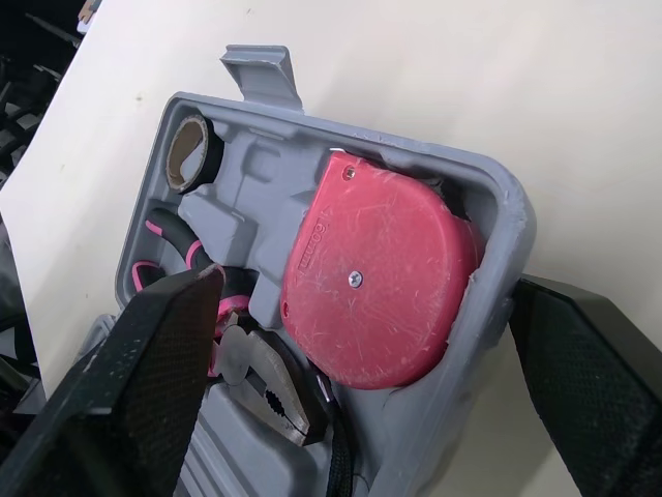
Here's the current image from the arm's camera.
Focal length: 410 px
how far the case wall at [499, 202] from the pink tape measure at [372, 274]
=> The distance is about 0.036 m.
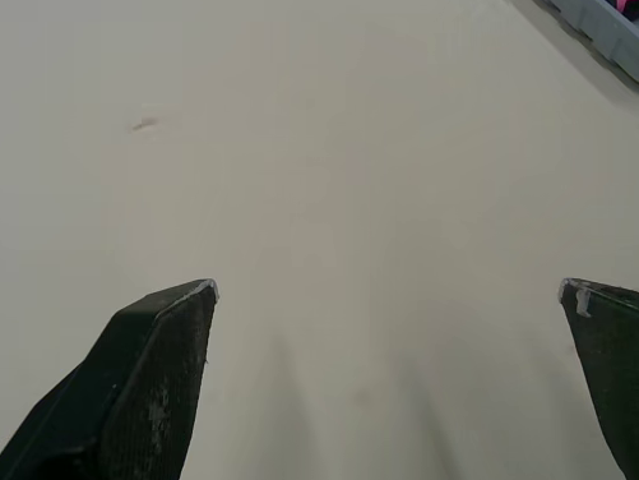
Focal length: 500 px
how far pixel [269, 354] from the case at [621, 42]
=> The distance is about 0.190 m.
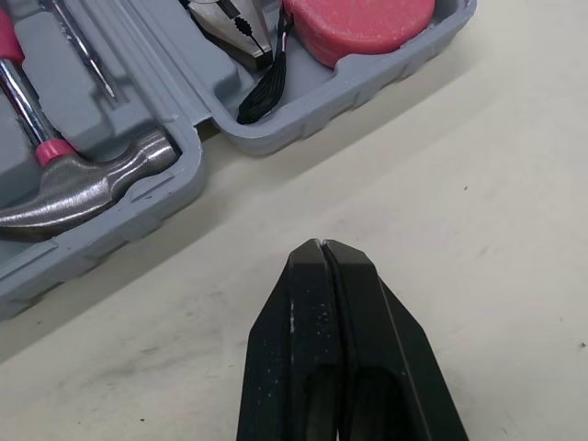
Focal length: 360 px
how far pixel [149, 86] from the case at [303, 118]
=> The distance is about 0.059 m.
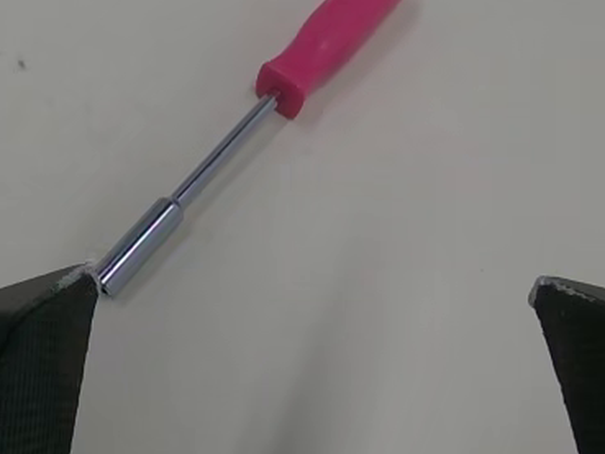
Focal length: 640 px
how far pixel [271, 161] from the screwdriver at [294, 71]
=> The distance is about 0.030 m.
